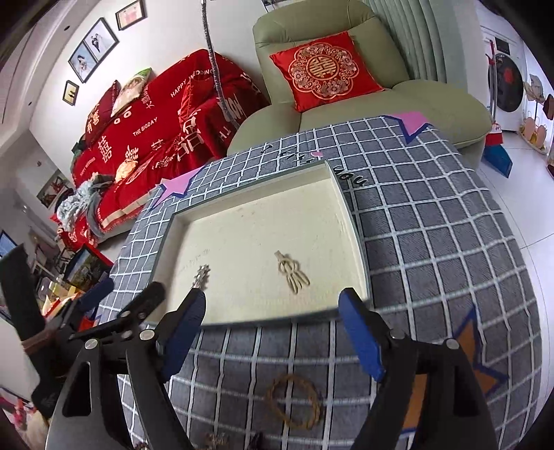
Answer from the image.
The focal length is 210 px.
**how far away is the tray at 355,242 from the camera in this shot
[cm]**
19.9

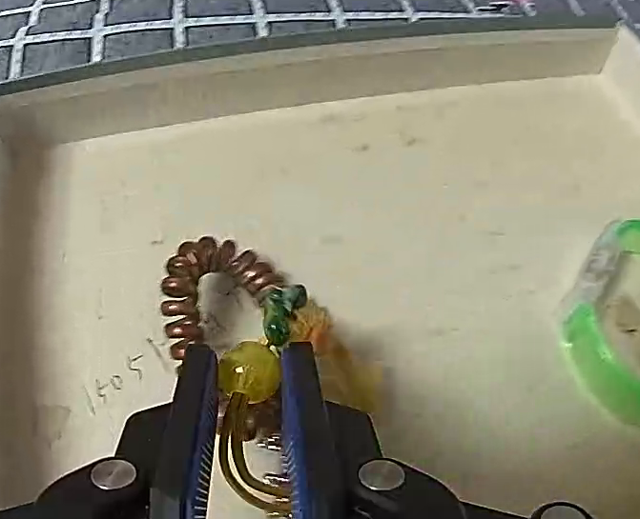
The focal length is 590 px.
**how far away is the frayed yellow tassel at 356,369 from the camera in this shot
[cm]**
16.1

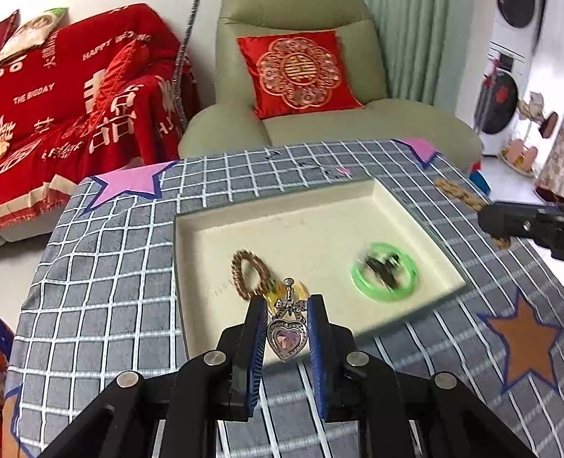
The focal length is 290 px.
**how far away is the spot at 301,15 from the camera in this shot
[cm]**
96.9

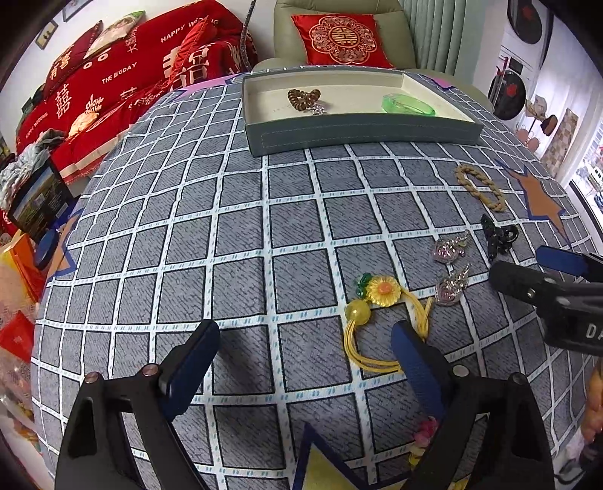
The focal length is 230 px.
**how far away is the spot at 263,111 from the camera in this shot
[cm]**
24.3

